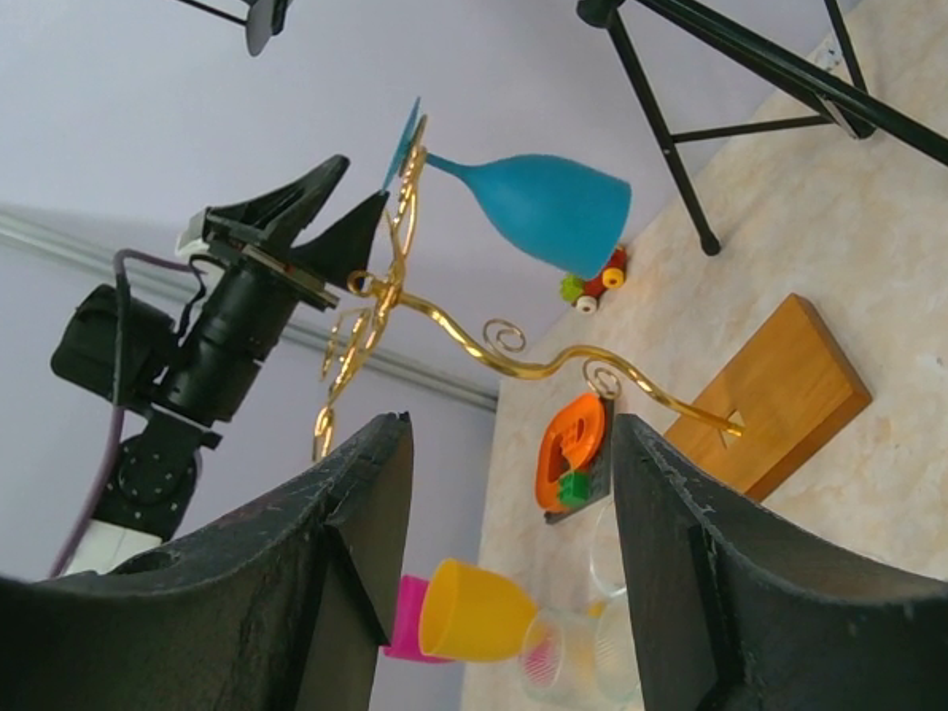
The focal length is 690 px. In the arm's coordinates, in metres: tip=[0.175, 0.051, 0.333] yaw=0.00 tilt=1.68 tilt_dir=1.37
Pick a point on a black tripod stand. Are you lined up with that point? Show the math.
Black tripod stand: pixel (840, 102)
Where the gripper would land if lowered straight down: right of the image
Error right in the image ~ 0.068 m, after correcting for the viewing angle (in raw pixels, the point is left of the landing spot)
Error up in the image ~ 0.307 m
Image right, in the arm's axes = (cos(yaw), sin(yaw)) = (cos(0.00), sin(0.00)) = (1.000, 0.000)
Image up, in the arm's axes = (-sin(yaw), cos(yaw)) = (0.000, 1.000)
Move = error right * image right + error up * image up = 0.068 * (1.000, 0.000) + 0.307 * (0.000, 1.000) = (0.068, 0.307) m
Target = tip + move = (0.175, 0.051) + (0.068, 0.307) = (0.243, 0.358) m
Length of the move = sqrt(0.068**2 + 0.307**2) = 0.314 m
Lined up (within 0.02 m)? 0.314 >= 0.02, so no
